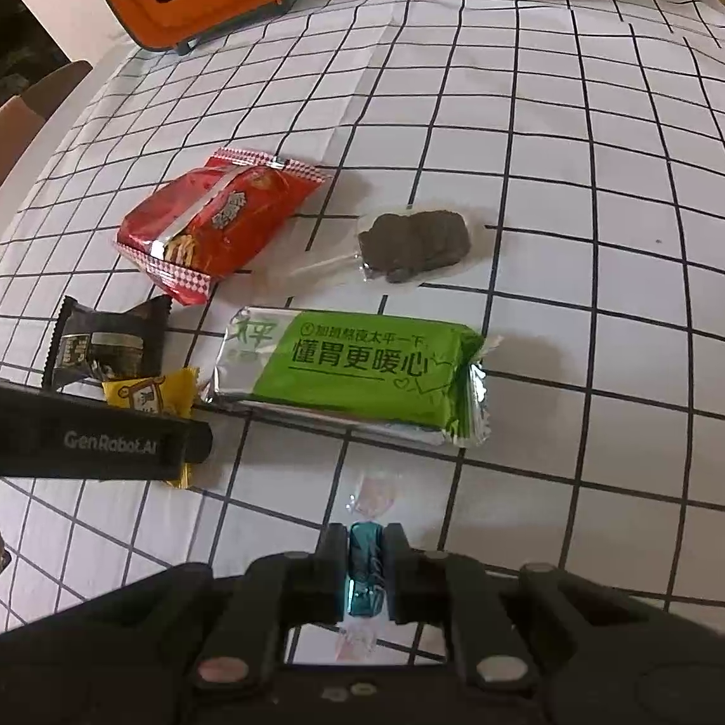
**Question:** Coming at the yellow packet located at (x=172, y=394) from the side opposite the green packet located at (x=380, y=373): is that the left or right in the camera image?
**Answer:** left

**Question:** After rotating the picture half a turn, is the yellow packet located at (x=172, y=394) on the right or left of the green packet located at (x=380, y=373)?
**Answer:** right

